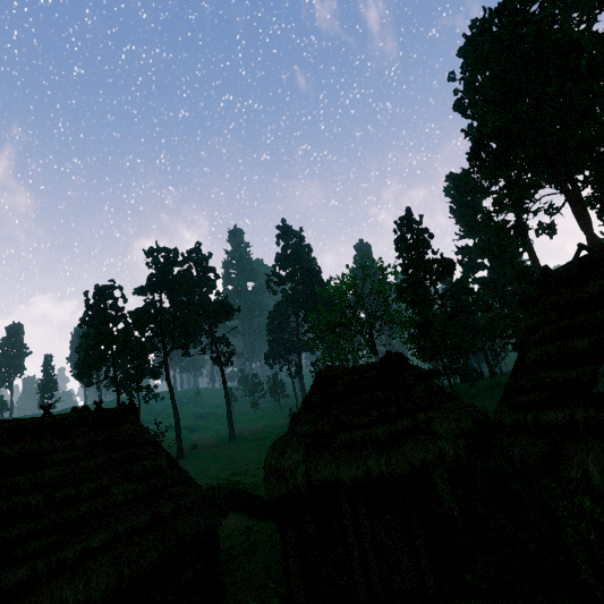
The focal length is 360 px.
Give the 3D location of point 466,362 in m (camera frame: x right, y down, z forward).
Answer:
(20.27, 7.41, 43.93)

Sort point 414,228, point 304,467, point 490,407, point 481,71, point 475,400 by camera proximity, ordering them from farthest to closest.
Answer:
1. point 481,71
2. point 414,228
3. point 475,400
4. point 490,407
5. point 304,467

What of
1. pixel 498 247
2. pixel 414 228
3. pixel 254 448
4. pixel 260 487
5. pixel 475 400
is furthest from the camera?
pixel 254 448

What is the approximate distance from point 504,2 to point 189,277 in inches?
2290

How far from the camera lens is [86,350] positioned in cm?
5763

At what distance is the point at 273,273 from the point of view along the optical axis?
79172mm

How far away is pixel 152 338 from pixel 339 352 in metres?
32.8

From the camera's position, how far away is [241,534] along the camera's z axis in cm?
1761

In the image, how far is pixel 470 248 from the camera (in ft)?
230

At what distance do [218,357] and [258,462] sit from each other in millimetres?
29563

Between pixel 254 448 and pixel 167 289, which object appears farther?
pixel 167 289

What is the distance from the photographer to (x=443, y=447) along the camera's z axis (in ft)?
31.1

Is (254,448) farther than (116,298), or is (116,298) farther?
(116,298)

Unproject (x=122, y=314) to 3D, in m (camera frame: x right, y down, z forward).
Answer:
(-29.97, 2.10, 62.09)

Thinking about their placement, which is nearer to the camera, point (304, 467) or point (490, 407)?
point (304, 467)

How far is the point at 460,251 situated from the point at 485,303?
17.8 metres

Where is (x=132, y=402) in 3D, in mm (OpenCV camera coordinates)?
(-7382, 4394, 16102)

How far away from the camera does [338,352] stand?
59164mm

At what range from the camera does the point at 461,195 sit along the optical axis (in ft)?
210

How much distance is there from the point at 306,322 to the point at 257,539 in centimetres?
5645

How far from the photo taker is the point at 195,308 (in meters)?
64.9

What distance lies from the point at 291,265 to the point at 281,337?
1566 centimetres

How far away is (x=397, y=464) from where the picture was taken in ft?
31.8
